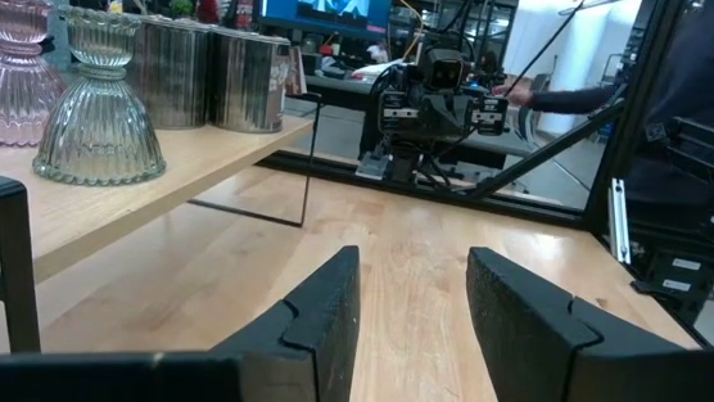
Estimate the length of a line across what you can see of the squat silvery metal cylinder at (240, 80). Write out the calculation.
Real size ≈ 6.6 cm
Endpoints: (213, 78), (284, 84)
Size in pixels = √((284 − 213)² + (84 − 78)²) = 71 px
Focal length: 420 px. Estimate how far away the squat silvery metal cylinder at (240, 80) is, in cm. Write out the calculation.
Distance = focal length × real size ÷ size in pixels = 420 × 6.6 ÷ 71 = 39.0 cm
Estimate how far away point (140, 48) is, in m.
0.336
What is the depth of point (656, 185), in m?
0.816
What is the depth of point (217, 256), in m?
0.461
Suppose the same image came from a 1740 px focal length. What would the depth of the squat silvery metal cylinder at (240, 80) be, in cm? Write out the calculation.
Distance = focal length × real size ÷ size in pixels = 1740 × 6.6 ÷ 71 = 161.7 cm
